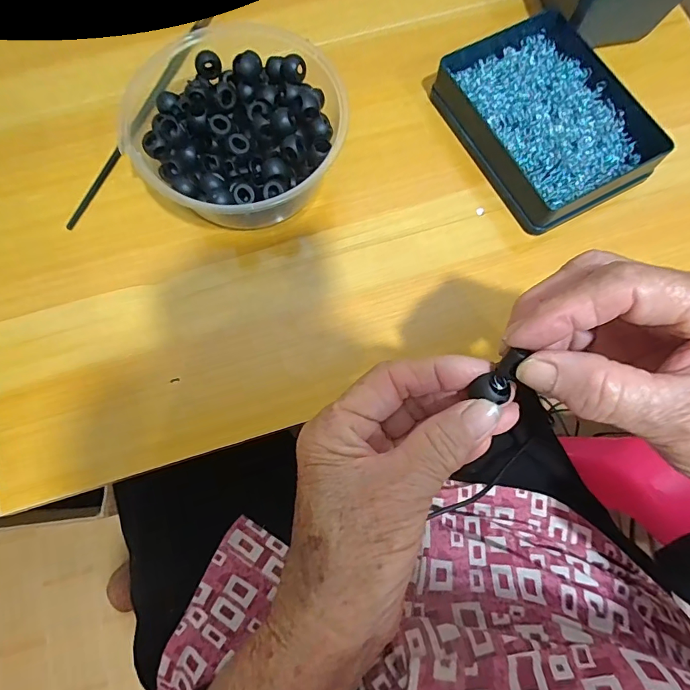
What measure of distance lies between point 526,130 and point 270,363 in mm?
255

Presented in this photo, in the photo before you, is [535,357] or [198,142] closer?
[535,357]

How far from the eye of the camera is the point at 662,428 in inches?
6.16

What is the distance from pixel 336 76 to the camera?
290mm

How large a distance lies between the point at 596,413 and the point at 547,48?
1.042 feet

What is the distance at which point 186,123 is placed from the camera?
0.297 meters

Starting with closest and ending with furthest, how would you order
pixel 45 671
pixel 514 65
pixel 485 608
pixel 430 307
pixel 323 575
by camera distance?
1. pixel 323 575
2. pixel 485 608
3. pixel 430 307
4. pixel 514 65
5. pixel 45 671

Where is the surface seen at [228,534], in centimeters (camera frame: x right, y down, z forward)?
(-9.0, 14.7, 34.0)

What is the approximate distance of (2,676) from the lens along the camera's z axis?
685 mm

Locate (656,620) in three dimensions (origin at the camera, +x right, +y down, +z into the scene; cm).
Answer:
(19.8, 17.5, 27.9)

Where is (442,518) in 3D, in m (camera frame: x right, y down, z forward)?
(0.072, 0.129, 0.324)

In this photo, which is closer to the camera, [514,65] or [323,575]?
[323,575]

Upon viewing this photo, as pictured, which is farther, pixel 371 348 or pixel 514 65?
pixel 514 65

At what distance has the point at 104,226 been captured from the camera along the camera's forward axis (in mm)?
322

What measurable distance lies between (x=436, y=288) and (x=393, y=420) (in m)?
0.132

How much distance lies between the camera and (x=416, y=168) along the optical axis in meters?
0.335

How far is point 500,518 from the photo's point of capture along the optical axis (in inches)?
12.77

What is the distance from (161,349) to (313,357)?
0.341 feet

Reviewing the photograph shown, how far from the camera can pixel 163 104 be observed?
29.8 centimetres

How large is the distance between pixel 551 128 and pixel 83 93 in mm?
369

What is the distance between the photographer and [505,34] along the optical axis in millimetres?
342

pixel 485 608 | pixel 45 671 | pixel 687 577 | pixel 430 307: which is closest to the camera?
pixel 687 577

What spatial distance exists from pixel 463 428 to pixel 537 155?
0.240 metres
